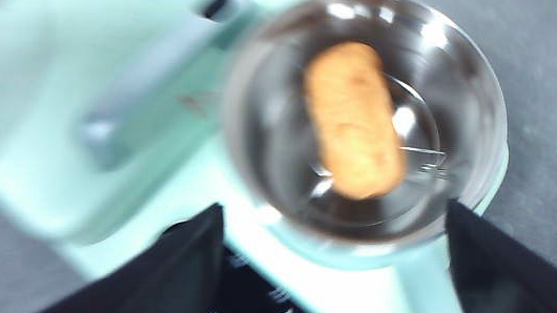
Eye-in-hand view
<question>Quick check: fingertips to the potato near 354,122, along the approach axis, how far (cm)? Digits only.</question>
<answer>12.7</answer>
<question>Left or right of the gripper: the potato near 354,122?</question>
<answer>right</answer>
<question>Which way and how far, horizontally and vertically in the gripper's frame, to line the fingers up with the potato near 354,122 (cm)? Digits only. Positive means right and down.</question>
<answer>[1.1, 2.8]</answer>
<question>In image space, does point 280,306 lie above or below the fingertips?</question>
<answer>below</answer>
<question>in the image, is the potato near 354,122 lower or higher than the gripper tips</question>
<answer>higher</answer>
